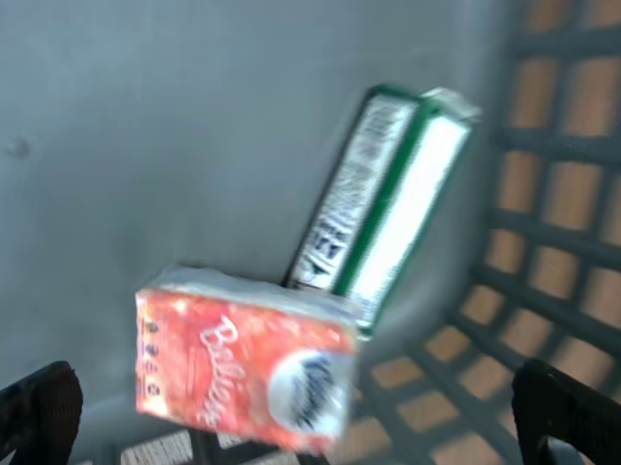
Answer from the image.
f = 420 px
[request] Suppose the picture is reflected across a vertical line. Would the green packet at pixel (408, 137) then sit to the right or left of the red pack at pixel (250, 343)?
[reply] Left.
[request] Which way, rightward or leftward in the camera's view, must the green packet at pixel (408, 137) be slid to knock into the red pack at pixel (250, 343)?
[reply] Leftward.
